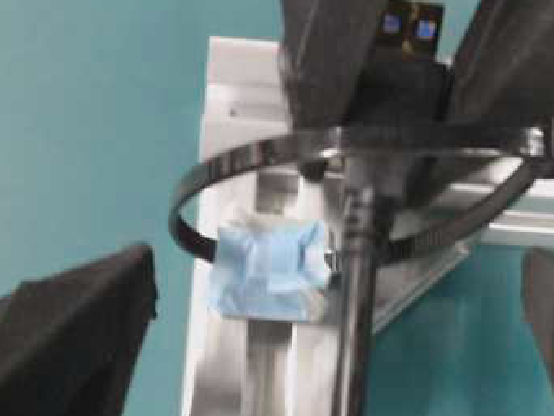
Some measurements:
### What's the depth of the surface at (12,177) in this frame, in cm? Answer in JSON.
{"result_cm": 23.1}

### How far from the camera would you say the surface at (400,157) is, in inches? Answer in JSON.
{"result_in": 5.9}

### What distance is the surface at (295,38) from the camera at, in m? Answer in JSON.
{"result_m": 0.134}

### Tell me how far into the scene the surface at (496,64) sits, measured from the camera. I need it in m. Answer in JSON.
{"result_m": 0.141}

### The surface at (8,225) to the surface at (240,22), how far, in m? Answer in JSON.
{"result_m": 0.072}

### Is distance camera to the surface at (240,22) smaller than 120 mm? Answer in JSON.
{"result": false}

